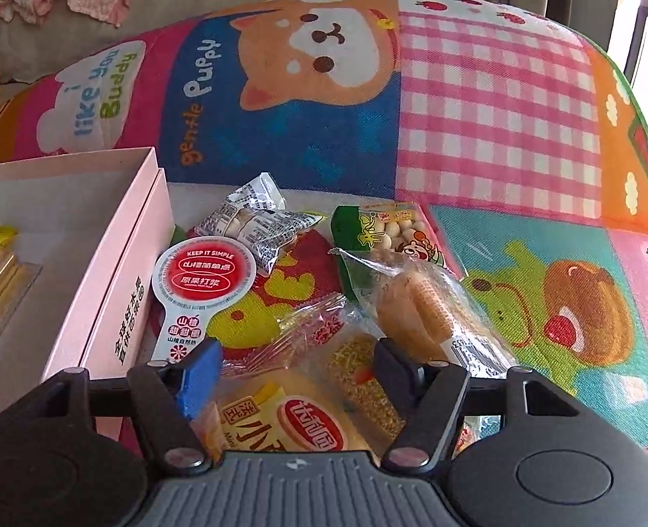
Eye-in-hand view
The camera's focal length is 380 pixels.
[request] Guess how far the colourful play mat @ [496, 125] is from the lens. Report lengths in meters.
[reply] 0.276 meters
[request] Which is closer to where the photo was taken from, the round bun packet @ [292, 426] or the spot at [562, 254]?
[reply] the round bun packet @ [292, 426]
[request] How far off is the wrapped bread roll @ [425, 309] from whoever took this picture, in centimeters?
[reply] 15.9 centimeters
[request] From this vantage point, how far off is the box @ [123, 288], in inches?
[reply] 6.3 inches
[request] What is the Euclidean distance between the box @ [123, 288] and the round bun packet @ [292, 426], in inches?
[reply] 3.9 inches
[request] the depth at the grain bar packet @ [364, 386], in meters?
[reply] 0.161 meters
